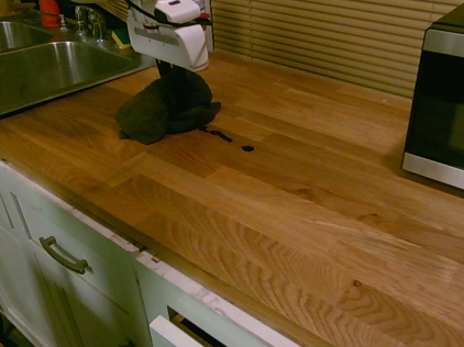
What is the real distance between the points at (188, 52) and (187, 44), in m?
0.013
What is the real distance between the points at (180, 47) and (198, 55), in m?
0.032
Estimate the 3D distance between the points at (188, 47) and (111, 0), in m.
0.133
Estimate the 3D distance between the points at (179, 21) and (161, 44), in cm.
8.9
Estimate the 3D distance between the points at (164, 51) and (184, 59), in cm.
5.8
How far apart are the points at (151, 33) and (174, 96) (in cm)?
12.7
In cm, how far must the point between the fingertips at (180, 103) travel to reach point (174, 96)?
2.0
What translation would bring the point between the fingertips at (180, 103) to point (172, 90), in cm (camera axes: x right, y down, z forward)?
-1.4, -2.4, -1.7
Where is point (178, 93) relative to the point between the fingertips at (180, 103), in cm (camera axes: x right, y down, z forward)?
0.3, -1.5, -3.4
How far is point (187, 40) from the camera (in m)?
0.709
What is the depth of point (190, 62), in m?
0.726
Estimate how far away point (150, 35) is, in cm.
78.9
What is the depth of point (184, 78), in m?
0.817
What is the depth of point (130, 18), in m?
0.806
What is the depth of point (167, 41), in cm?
75.5
